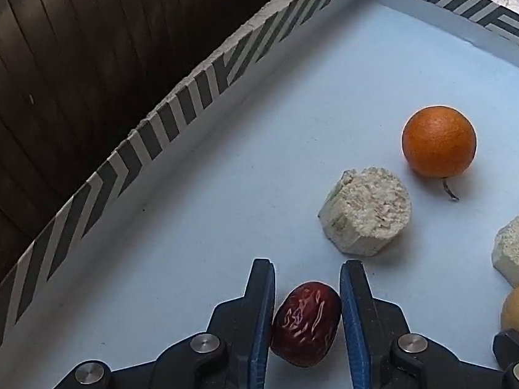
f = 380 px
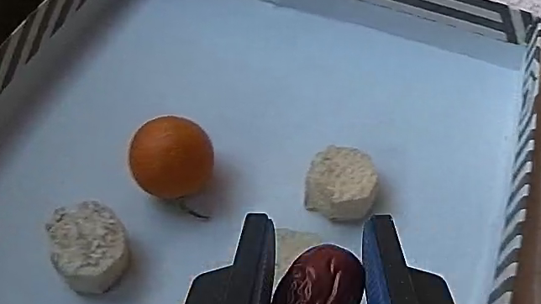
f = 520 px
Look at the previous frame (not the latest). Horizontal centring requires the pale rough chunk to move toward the left.
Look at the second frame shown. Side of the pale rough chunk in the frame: left.
